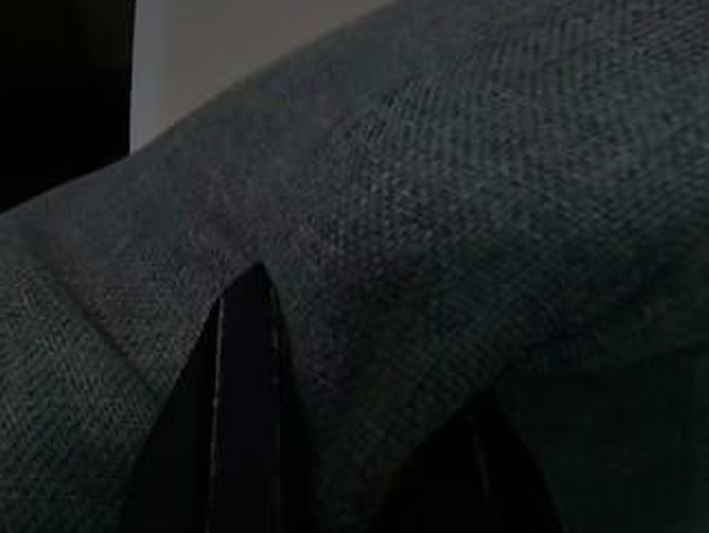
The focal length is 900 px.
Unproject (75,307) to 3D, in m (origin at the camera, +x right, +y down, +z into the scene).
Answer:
(-0.036, 0.005, 0.114)

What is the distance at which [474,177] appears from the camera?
0.255ft

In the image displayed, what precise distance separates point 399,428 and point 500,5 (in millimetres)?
46

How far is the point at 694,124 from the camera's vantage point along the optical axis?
0.077 meters

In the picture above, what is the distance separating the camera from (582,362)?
0.294ft

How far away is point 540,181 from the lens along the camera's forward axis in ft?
0.250

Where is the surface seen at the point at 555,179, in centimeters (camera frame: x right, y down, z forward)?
(1.6, -0.7, 7.6)

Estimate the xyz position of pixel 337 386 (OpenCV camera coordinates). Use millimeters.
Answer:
(-2, 10, 81)

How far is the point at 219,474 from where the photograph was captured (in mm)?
74

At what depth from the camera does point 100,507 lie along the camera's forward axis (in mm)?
94

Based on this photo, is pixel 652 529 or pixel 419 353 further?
pixel 652 529

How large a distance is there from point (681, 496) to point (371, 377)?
56 mm

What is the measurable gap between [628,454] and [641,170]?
4.6 cm

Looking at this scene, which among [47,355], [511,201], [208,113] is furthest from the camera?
[208,113]

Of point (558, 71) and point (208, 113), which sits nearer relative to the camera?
point (558, 71)

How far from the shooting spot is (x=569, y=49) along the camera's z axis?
3.29 inches

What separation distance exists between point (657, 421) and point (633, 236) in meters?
0.038

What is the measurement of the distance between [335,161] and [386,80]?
0.012 meters

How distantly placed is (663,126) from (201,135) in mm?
77

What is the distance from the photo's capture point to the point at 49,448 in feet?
0.312

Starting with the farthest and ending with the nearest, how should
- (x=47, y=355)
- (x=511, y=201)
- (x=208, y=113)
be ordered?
(x=208, y=113) → (x=47, y=355) → (x=511, y=201)

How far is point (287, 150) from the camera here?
0.344 feet

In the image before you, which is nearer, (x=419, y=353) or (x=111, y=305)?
(x=419, y=353)
